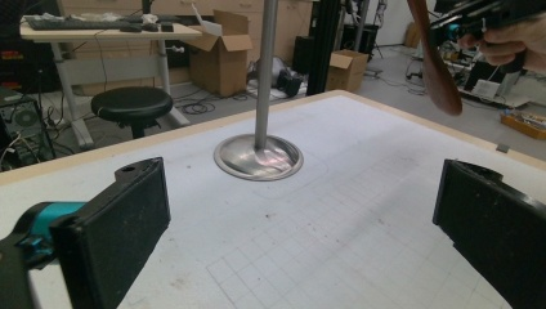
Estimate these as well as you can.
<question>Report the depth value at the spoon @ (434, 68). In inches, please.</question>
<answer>13.9 inches.</answer>
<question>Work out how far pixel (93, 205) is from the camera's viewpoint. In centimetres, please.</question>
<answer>6.3 centimetres.</answer>
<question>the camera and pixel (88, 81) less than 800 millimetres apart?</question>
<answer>No.</answer>
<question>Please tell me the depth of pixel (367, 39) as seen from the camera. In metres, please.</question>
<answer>3.678 metres.</answer>
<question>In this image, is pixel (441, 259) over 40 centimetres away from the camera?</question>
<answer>No.</answer>
